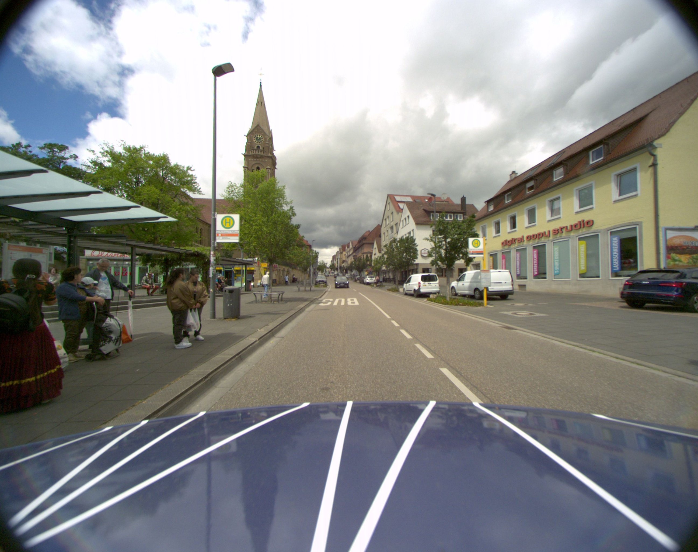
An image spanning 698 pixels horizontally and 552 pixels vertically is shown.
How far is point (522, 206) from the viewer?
20.4 m

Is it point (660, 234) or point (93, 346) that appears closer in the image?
point (93, 346)

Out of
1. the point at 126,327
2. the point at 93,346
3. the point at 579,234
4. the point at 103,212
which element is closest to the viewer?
the point at 103,212

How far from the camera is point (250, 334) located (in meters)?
6.45

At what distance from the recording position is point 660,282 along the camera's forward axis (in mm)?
8841

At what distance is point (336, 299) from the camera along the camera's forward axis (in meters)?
17.8

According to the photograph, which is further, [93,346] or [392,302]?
[392,302]

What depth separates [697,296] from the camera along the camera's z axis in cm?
830

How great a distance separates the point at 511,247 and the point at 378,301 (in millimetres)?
14418

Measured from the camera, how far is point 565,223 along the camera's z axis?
16.6 meters

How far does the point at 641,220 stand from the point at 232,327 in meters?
19.6

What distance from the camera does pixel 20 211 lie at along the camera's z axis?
313 centimetres

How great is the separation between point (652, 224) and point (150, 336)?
21.1 meters

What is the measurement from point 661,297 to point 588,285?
7.49 metres

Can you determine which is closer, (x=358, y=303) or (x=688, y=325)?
(x=688, y=325)

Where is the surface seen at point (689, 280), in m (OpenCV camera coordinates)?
(11.68, 0.08, 8.45)

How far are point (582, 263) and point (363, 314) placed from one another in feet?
50.2

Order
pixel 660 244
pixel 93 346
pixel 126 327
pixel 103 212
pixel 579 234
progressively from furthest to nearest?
pixel 579 234
pixel 660 244
pixel 126 327
pixel 93 346
pixel 103 212

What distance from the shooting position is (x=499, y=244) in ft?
76.5

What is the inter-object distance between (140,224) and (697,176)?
73.3 ft

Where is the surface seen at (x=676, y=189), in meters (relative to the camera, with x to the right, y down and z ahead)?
(15.81, -4.32, 11.88)

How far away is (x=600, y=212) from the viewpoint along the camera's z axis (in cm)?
1443

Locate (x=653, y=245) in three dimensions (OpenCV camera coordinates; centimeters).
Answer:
(1490, -162, 1207)
